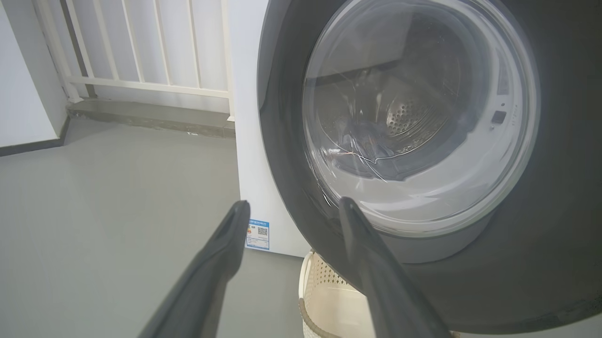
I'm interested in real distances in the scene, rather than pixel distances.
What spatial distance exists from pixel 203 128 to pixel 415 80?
0.942 metres

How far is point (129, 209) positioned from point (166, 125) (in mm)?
535

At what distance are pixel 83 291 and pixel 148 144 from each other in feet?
2.296

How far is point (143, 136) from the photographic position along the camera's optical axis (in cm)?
105.8

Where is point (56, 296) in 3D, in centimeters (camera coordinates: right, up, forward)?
(-52.4, -25.1, 45.7)

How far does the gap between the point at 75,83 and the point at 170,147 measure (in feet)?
2.155

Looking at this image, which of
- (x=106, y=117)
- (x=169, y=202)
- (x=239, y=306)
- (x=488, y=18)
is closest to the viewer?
(x=488, y=18)

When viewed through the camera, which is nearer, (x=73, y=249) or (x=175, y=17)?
(x=73, y=249)

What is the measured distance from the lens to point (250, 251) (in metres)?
0.664

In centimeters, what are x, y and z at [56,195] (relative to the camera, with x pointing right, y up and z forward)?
(-76.9, -4.9, 68.3)

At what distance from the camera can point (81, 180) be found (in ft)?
2.494

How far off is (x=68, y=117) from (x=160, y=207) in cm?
84.0

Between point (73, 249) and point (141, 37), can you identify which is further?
point (141, 37)

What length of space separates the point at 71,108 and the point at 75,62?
0.225 meters

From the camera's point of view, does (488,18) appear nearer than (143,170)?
Yes

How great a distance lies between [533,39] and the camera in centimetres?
30.7

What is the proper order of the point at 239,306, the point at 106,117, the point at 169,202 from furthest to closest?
the point at 106,117, the point at 169,202, the point at 239,306

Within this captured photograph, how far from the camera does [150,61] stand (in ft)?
3.385

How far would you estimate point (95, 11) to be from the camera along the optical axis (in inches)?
36.42

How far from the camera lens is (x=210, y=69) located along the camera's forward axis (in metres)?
1.031

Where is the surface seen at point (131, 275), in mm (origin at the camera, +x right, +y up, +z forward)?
(-407, -230, 537)

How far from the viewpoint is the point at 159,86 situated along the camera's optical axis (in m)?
1.090

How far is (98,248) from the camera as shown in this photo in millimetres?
576
